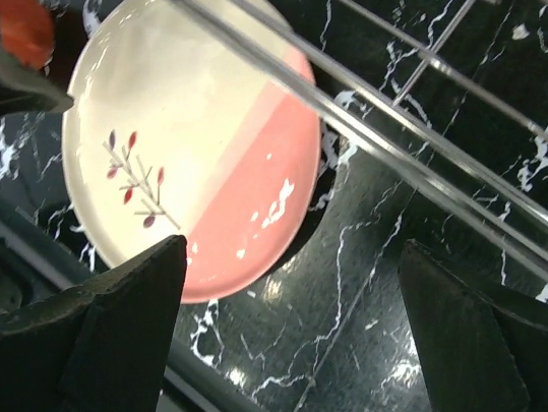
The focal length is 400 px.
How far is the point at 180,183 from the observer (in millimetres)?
268

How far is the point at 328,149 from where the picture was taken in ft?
0.744

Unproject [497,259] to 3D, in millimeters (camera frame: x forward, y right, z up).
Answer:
(190, 110, -27)

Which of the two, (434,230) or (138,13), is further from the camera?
(138,13)

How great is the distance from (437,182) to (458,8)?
8.7 cm

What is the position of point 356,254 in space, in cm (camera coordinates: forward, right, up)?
(22.3, 4.6, -2.7)

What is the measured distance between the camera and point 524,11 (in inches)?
6.98

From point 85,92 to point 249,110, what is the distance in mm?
142

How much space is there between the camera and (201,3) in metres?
0.248

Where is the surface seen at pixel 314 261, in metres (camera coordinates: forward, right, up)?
(0.235, 0.024, -0.033)

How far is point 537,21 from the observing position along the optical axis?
17.5 cm

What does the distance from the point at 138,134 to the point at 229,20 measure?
0.330 ft

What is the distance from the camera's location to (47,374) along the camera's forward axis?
0.070 m

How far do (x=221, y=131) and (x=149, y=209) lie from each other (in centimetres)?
7.8

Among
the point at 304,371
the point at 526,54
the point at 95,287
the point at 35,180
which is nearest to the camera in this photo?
the point at 95,287

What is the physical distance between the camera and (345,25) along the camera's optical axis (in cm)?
21.7

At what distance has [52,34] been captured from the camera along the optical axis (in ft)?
1.067

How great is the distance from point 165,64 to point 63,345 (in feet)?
0.751

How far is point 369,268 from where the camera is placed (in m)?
0.220

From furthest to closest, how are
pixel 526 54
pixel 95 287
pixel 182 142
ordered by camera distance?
1. pixel 182 142
2. pixel 526 54
3. pixel 95 287

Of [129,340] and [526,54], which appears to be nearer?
[129,340]

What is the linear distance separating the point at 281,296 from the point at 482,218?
0.124 m

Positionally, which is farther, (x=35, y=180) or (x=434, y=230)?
(x=35, y=180)
